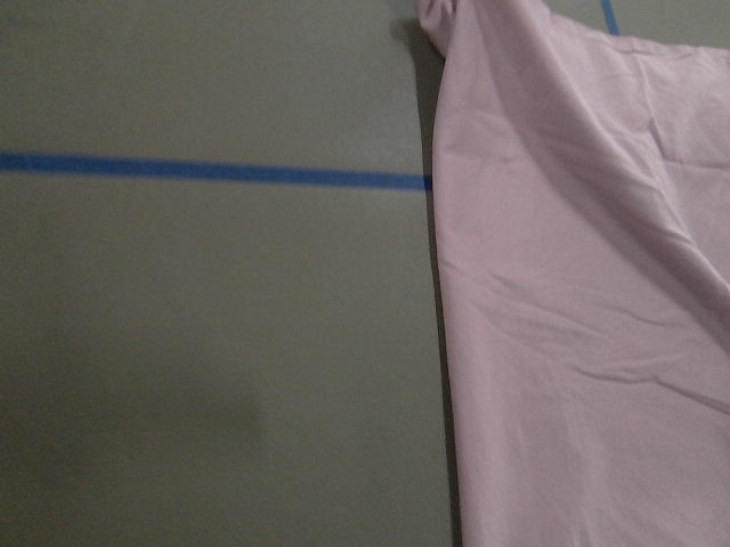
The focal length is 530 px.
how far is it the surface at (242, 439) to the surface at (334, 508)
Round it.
5 centimeters.
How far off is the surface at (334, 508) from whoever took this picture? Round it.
23 centimeters.
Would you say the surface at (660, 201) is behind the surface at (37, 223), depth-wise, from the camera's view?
Yep.
